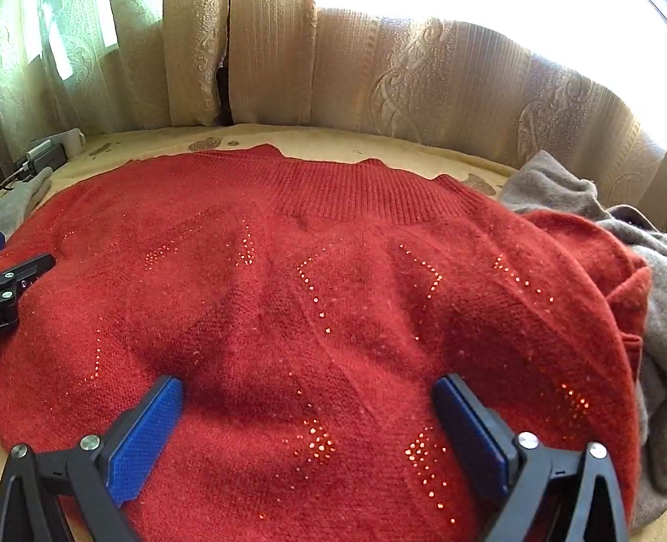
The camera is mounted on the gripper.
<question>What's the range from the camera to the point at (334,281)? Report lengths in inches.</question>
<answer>5.3 inches.</answer>
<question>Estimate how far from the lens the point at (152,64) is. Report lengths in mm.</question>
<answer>271 millimetres.</answer>
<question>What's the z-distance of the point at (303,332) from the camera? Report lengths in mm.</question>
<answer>112 millimetres.</answer>
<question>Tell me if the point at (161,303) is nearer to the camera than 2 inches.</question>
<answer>No.</answer>
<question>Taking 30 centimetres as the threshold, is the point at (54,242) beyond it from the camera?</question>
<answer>No.</answer>
